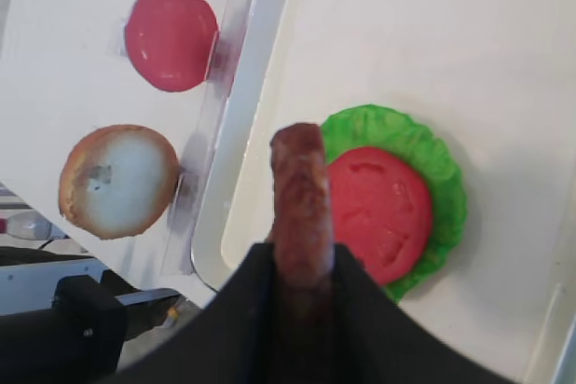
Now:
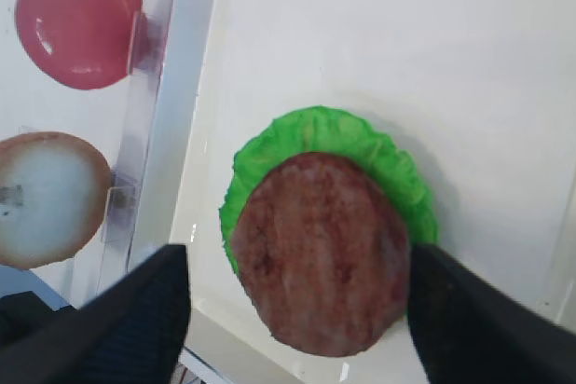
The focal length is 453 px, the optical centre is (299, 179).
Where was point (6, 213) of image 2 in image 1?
[97, 188]
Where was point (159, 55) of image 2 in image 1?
[229, 67]
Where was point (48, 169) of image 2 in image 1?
[132, 155]
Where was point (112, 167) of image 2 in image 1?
[179, 160]
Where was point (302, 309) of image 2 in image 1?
hidden
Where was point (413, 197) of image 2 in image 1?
[446, 173]
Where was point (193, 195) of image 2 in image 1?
[250, 184]
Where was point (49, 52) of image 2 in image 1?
[145, 58]
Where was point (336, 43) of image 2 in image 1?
[383, 56]
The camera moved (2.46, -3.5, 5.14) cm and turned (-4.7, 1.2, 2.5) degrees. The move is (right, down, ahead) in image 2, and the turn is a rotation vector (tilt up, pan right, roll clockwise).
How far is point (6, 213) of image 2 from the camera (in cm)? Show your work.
Match in image 1: (97, 188)
Lens distortion: small
Without the rotation = (97, 188) rotated by (4.7, -1.2, -2.5) degrees = (85, 160)
Disparity in x = 85 - 6 = 79 px
Pixels from centre = 85 - 299 = -214 px
Depth = (focal length × move right - pixels from centre × move ahead) / disparity = (453 × 2.46 - (-214) × 5.14) / 79 = (1114.38 - (-1099.96)) / 79 = 2214.34 / 79 = 28.0 cm
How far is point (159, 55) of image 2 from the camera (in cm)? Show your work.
Match in image 1: (229, 67)
Lens distortion: small
Without the rotation = (229, 67) rotated by (4.7, -1.2, -2.5) degrees = (212, 30)
Disparity in x = 212 - 159 = 53 px
Pixels from centre = 212 - 299 = -87 px
Depth = (focal length × move right - pixels from centre × move ahead) / disparity = (453 × 2.46 - (-87) × 5.14) / 53 = (1114.38 - (-447.18)) / 53 = 1561.56 / 53 = 29.5 cm
